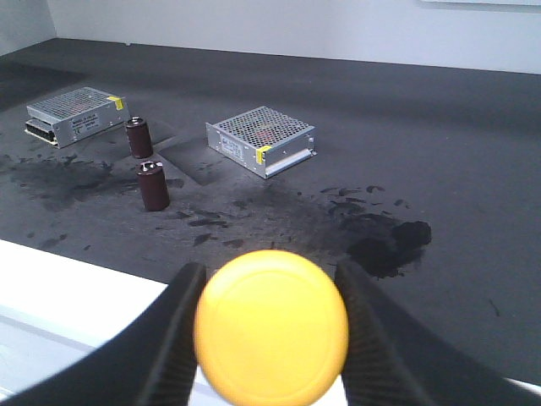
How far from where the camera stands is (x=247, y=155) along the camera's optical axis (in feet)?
1.793

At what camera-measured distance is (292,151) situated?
0.559m

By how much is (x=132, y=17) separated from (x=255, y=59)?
1.210 feet

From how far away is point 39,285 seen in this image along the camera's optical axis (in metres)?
0.365

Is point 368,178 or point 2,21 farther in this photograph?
point 2,21

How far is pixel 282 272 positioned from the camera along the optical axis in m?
0.106

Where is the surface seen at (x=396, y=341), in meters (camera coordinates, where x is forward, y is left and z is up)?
(0.078, -0.023, -0.028)

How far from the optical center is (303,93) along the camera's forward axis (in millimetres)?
787

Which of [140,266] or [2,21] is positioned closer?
[140,266]

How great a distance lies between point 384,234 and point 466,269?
0.083 meters

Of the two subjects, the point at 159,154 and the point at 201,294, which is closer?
the point at 201,294

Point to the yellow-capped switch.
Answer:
(270,326)

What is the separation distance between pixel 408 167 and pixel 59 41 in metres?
1.054

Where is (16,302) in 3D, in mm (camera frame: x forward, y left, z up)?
(353, 212, -95)

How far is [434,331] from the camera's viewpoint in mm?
342

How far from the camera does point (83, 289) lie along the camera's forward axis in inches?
14.12

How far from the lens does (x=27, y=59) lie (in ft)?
3.356

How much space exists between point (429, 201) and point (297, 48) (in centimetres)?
61.3
